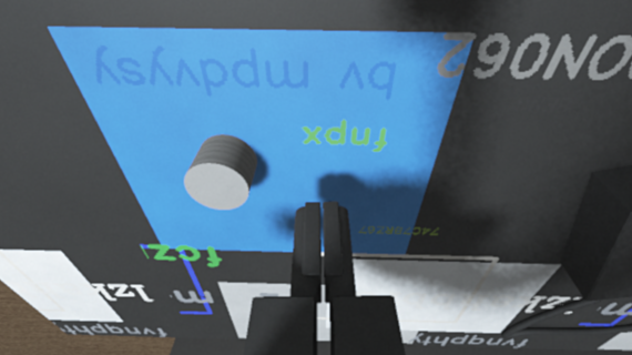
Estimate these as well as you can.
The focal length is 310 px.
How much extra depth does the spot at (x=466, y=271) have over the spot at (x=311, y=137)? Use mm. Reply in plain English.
It's 72 millimetres farther away.
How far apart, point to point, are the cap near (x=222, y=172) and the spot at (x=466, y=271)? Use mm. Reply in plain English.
185 millimetres or so.
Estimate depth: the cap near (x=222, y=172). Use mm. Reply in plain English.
Approximately 139 millimetres.
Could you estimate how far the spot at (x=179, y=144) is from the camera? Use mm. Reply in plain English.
The depth is 158 millimetres.
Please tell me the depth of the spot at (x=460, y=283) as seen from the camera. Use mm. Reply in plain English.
Estimated at 235 millimetres.
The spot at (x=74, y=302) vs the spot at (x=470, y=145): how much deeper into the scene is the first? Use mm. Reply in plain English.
The spot at (x=74, y=302) is 121 millimetres farther back.
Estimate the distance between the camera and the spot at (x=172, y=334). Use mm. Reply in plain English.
About 312 millimetres.
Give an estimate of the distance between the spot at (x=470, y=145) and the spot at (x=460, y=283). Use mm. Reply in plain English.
I'd say 130 millimetres.
